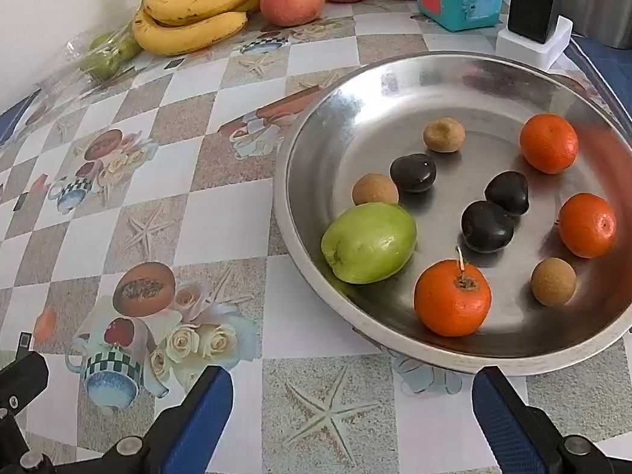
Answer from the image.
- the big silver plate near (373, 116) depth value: 24.5 centimeters.
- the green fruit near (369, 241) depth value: 16.8 centimeters.
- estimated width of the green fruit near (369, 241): 4.7 centimeters.
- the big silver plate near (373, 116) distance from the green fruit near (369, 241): 12.4 centimeters.
